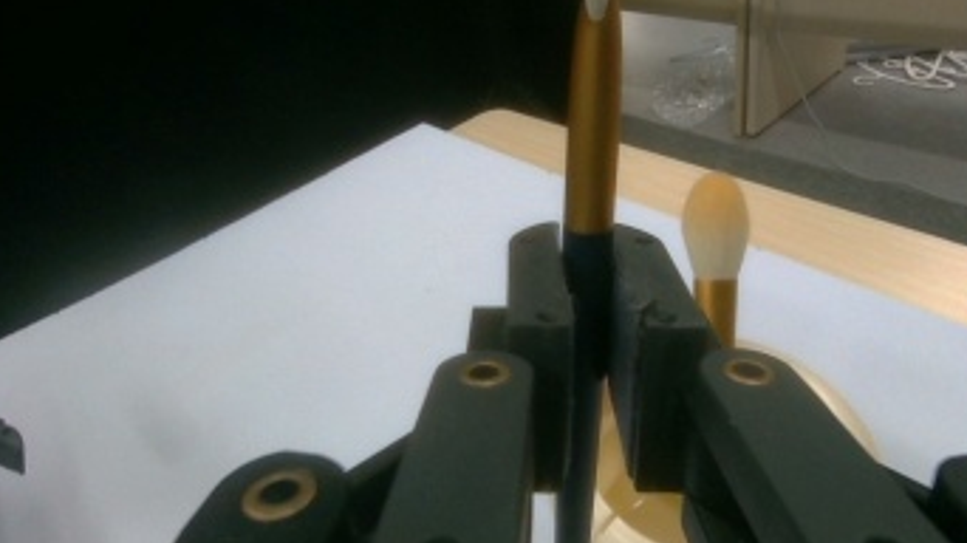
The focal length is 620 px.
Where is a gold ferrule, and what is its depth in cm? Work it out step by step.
Pixel: (595, 74)
Edges: (589, 233), (599, 21)
Size in the image = sqrt((599 - 589)^2 + (233 - 21)^2) = 212 px
Actual size: about 3.0 cm
Distance = focal length * actual size / size in the image = 620 * 3.0 / 212 = 8.8 cm
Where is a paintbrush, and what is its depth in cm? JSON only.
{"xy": [583, 253], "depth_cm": 9.4}
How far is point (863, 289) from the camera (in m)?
0.366
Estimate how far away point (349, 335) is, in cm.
40.7
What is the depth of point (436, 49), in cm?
116.9
